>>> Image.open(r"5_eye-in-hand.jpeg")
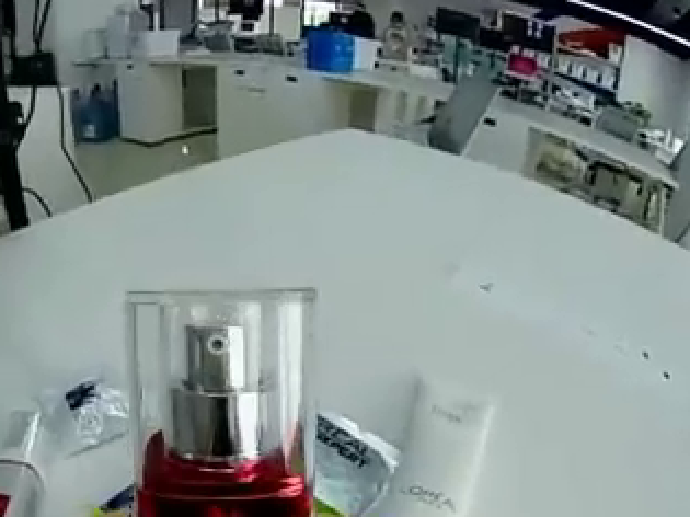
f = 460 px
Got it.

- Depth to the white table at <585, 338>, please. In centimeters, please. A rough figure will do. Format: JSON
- {"answer_cm": 42}
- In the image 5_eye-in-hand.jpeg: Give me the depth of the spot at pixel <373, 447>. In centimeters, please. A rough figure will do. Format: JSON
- {"answer_cm": 27}
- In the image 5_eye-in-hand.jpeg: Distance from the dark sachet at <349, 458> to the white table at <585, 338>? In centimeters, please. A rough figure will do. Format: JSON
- {"answer_cm": 30}
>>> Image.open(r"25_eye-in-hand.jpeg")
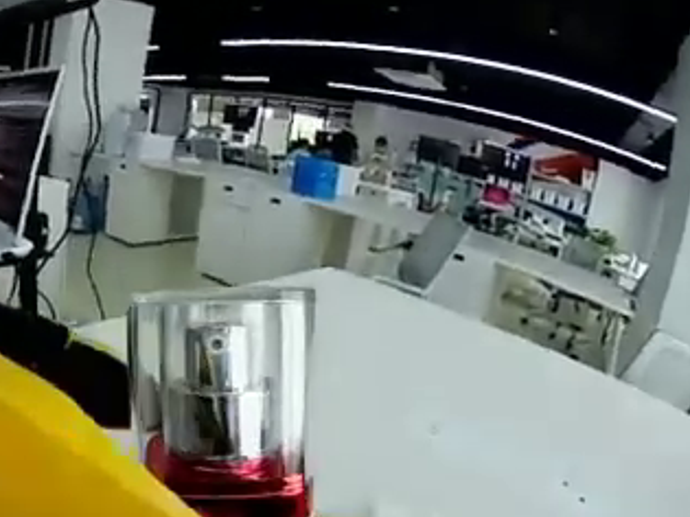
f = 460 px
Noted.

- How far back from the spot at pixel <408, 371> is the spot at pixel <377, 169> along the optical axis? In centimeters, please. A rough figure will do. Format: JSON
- {"answer_cm": 511}
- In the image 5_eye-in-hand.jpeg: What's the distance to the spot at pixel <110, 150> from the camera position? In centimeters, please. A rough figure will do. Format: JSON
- {"answer_cm": 327}
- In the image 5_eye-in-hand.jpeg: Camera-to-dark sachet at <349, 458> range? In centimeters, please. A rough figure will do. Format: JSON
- {"answer_cm": 25}
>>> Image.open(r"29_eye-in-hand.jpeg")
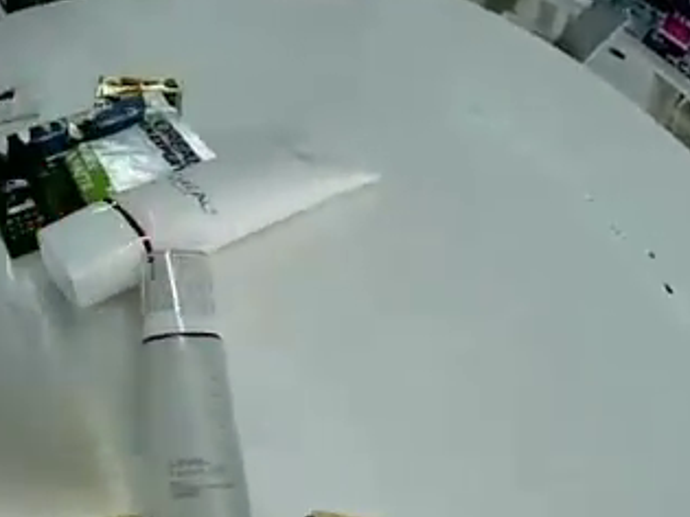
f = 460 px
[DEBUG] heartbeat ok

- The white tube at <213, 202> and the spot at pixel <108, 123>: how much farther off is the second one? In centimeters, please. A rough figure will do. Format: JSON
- {"answer_cm": 6}
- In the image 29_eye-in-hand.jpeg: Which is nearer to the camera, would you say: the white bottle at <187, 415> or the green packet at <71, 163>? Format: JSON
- {"answer": "white bottle"}
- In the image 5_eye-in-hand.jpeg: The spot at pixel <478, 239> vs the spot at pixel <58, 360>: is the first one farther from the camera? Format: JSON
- {"answer": true}
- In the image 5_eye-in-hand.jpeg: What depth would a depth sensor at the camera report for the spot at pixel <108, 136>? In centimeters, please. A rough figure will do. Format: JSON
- {"answer_cm": 349}
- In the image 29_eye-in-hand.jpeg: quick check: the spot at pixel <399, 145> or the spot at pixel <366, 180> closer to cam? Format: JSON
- {"answer": "spot at pixel <366, 180>"}
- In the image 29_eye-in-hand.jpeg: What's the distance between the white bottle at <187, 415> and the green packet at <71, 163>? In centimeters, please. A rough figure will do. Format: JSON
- {"answer_cm": 18}
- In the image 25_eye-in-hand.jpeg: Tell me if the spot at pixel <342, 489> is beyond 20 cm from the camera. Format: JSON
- {"answer": true}
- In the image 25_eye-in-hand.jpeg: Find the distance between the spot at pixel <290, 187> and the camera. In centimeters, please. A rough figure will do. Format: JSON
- {"answer_cm": 305}
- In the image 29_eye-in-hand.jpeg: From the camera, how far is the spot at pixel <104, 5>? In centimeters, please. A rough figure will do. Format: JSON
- {"answer_cm": 46}
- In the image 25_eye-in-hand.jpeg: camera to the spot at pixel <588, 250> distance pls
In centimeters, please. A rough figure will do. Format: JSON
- {"answer_cm": 391}
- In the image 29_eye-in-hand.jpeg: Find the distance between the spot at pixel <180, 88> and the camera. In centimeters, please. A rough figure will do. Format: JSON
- {"answer_cm": 31}
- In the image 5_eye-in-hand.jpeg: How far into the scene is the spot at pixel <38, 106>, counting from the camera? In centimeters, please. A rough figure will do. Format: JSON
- {"answer_cm": 154}
